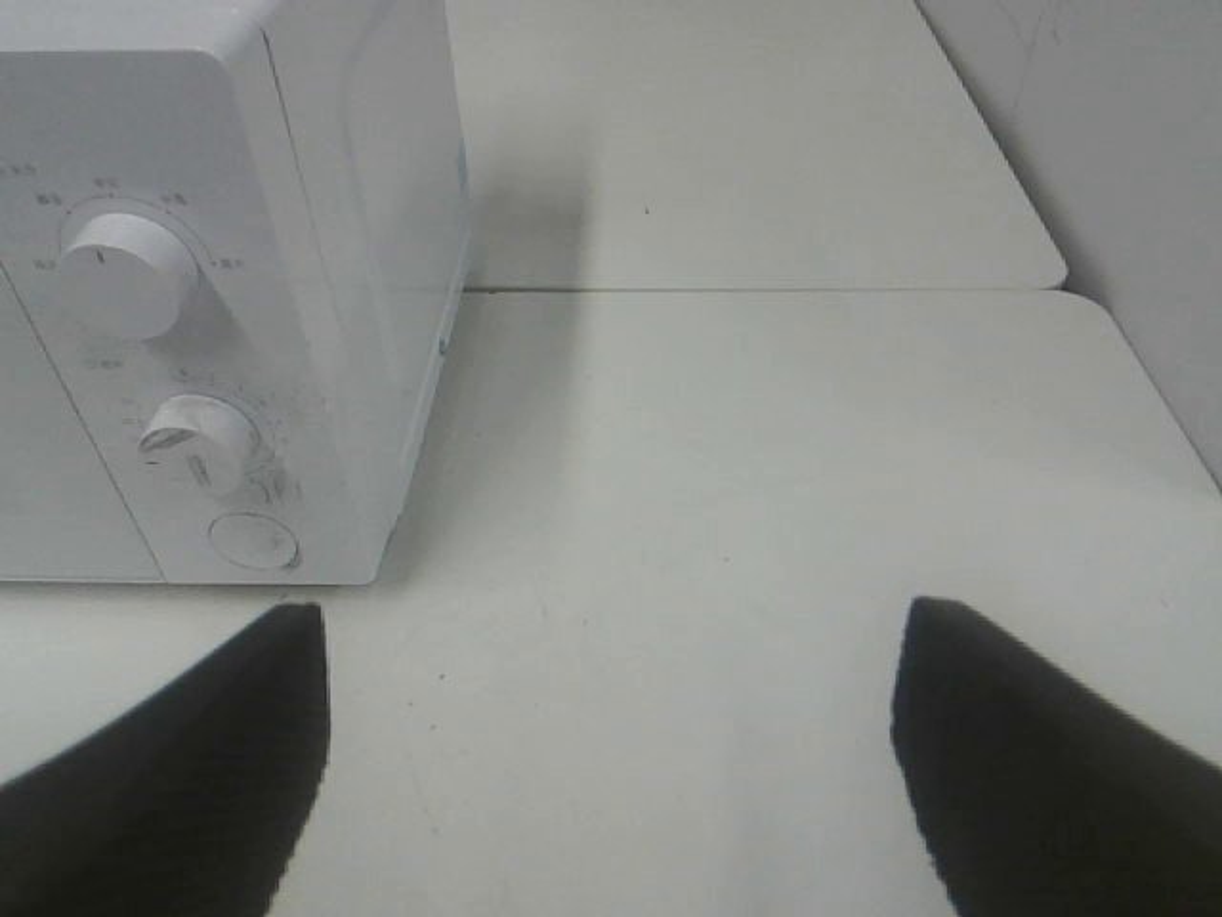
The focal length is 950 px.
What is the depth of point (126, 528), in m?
0.397
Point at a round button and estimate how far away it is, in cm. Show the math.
Position in the image: (249, 539)
Edges: (212, 542), (296, 542)
Span in pixels = 296 - 212 = 84 px
Real span: about 3.5 cm
Distance = focal length * real span / span in pixels = 950 * 3.5 / 84 = 39.6 cm
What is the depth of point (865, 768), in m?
0.368
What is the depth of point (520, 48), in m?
0.917
